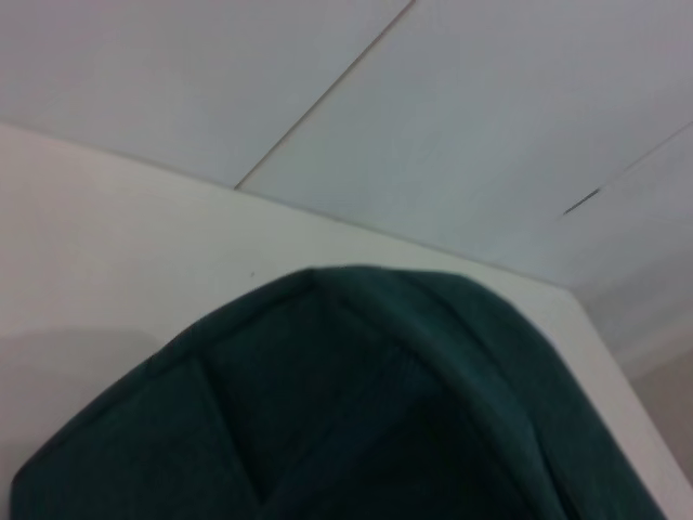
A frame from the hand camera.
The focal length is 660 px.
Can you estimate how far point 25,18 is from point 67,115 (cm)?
As the crow flies, point 67,115 to point 25,18 is 7.0 centimetres.

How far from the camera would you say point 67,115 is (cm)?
Point 67,115 appears at a camera distance of 39.0 centimetres.

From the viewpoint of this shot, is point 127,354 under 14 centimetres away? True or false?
false

